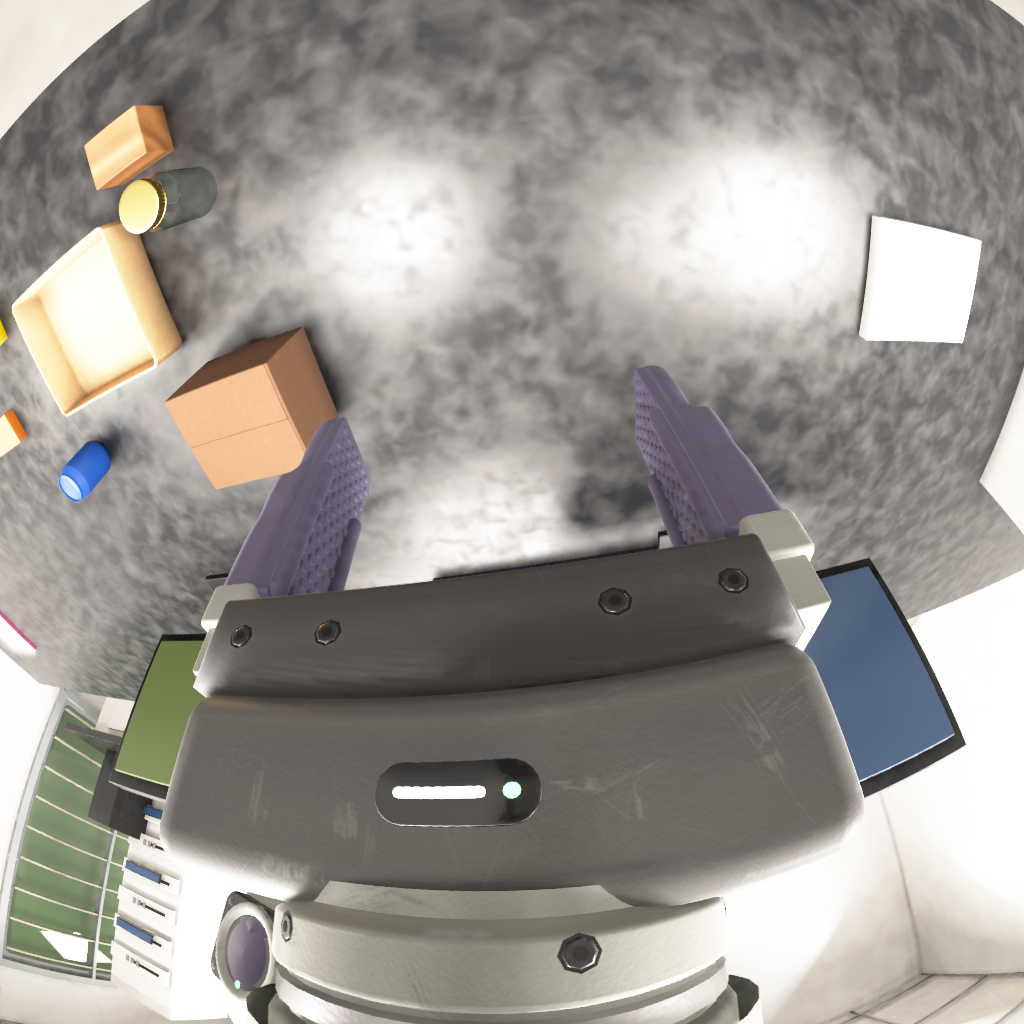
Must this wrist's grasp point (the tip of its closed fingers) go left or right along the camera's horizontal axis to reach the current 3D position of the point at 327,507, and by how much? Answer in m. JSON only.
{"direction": "left", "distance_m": 0.046}

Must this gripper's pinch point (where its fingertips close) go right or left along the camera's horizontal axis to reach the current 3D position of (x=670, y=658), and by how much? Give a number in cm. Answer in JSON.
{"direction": "right", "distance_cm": 2.6}

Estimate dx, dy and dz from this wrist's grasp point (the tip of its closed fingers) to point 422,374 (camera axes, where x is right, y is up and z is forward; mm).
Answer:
(-92, 122, 334)

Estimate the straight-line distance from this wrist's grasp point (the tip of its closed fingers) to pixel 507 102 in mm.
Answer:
368

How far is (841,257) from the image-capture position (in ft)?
1.24

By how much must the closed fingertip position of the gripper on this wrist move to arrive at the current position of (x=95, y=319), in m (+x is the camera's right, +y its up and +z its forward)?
(-0.520, 0.215, 0.226)

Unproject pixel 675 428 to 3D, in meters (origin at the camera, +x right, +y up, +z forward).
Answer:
(0.041, 0.021, 0.109)

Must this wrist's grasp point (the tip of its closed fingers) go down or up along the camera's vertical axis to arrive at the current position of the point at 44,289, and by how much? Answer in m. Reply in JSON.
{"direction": "up", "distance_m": 0.264}

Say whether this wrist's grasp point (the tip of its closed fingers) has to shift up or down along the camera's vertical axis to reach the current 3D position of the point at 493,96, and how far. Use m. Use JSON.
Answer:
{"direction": "up", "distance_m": 0.342}

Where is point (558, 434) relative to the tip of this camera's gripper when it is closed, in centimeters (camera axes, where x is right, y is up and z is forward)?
(6.2, 6.4, 39.3)

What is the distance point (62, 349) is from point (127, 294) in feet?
0.73

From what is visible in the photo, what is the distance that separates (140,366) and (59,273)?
0.19 m

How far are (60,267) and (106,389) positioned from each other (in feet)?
0.57

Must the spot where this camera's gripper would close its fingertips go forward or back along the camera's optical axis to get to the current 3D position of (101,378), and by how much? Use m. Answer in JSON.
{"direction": "forward", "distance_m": 0.280}

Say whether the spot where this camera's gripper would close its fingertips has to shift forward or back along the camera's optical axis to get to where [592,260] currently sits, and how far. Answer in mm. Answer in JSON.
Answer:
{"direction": "forward", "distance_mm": 255}

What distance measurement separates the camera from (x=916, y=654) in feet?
1.42

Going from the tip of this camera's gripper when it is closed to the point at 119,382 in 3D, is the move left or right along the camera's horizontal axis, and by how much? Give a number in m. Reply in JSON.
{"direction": "left", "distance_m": 0.462}

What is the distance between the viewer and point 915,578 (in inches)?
31.97

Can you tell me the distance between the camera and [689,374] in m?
0.49

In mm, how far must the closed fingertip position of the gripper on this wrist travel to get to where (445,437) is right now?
401
